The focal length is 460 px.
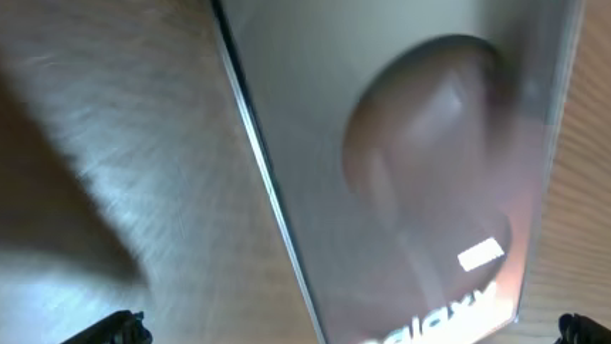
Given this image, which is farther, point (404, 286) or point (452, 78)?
point (404, 286)

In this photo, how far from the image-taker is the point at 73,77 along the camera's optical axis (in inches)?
3.02

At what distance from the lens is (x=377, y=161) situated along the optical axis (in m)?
0.100

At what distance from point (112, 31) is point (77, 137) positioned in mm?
19

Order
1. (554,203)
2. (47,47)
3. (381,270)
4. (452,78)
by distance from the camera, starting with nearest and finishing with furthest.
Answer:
(47,47) → (452,78) → (381,270) → (554,203)

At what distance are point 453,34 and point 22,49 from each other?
0.237 feet

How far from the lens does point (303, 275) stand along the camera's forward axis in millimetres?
112

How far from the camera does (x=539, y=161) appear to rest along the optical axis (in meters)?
0.121

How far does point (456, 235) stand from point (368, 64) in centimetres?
6.5

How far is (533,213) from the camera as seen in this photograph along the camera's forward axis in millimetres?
134

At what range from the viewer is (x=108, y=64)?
0.078 metres

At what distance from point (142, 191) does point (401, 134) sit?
5.3 cm

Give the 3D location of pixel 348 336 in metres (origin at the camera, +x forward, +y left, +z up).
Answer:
(0.135, -0.013, -0.048)

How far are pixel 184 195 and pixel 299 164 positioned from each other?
0.024 metres

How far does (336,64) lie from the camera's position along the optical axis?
3.26 inches

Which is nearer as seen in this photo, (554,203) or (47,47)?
(47,47)

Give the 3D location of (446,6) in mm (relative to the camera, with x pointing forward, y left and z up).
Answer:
(84, -26, 31)

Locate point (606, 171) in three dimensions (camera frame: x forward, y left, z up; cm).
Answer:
(15.9, -11.2, 0.0)

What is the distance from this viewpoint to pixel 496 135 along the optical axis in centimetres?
10.9

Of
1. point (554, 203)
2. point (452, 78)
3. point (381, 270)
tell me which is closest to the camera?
point (452, 78)

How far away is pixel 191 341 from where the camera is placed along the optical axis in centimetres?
12.1

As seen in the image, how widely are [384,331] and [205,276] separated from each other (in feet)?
0.203
